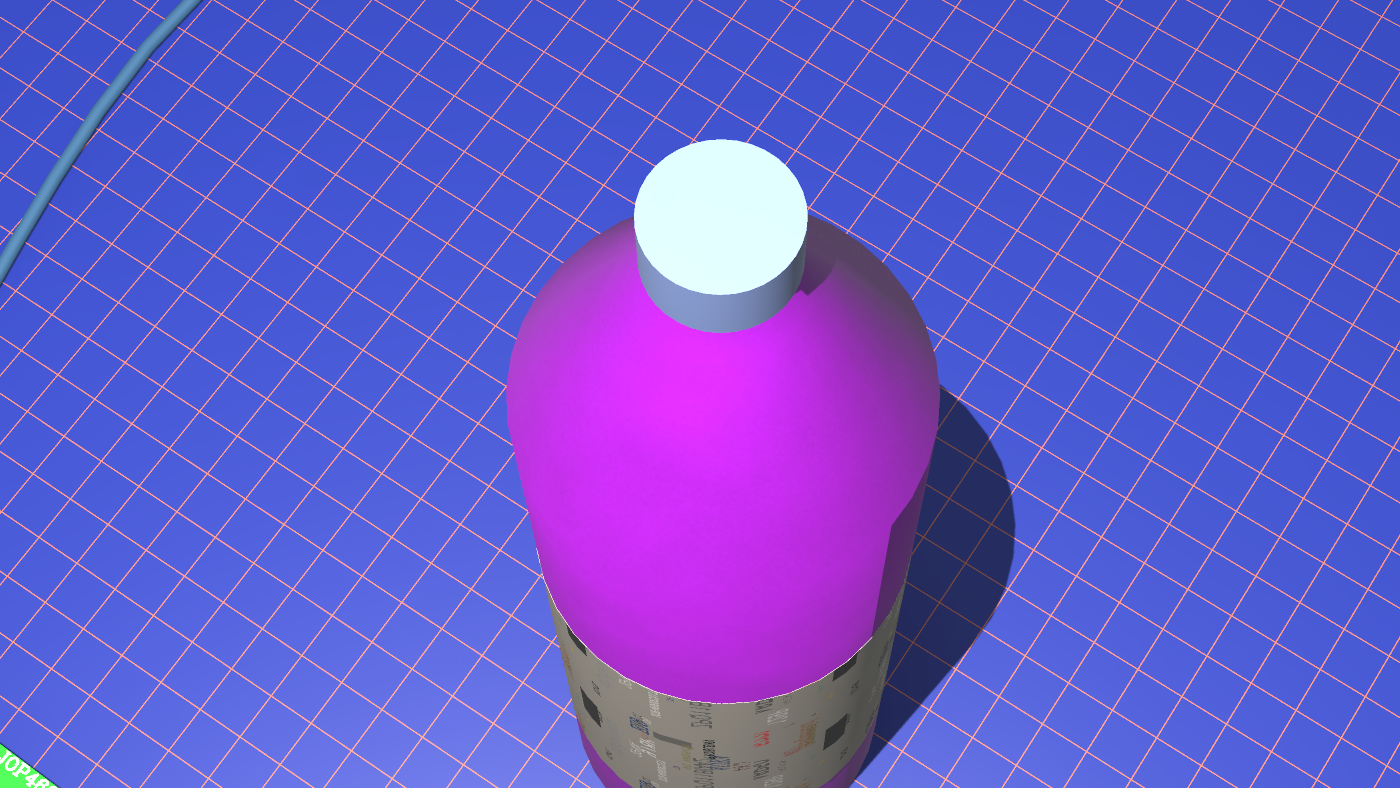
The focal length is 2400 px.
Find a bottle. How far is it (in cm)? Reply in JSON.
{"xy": [724, 477], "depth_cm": 45.0}
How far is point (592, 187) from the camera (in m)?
0.77
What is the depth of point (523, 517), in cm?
72.4
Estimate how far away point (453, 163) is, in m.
0.77
